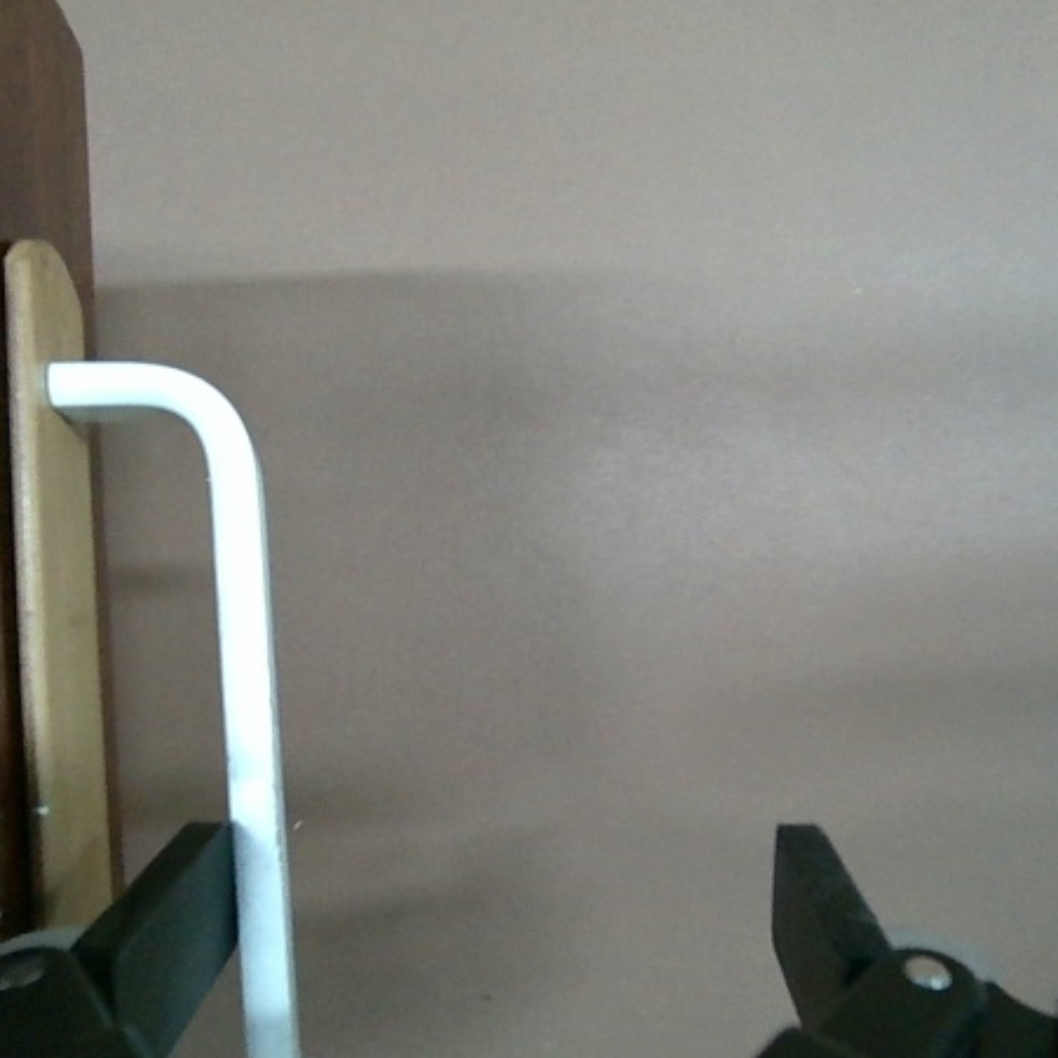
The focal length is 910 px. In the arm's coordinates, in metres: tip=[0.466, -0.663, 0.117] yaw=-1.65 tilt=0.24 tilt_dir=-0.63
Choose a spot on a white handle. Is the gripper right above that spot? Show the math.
White handle: at (116, 390)
Spot straight below the gripper: (487, 809)
Offset right in the image ≈ -0.063 m
Offset up in the image ≈ 0.088 m
Image right, in the arm's axes = (cos(yaw), sin(yaw)) = (cos(-1.65), sin(-1.65)) = (-0.079, -0.997)
Image up, in the arm's axes = (-sin(yaw), cos(yaw)) = (0.997, -0.079)
Move = offset right * image right + offset up * image up = -0.063 * (-0.079, -0.997) + 0.088 * (0.997, -0.079) = (0.093, 0.056) m
Goal = tip + move = (0.466, -0.663) + (0.093, 0.056) = (0.559, -0.607) m
Length of the move = sqrt(0.093^2 + 0.056^2) = 0.109 m
Lined up (within 0.02 m)? 0.109 >= 0.02, so no
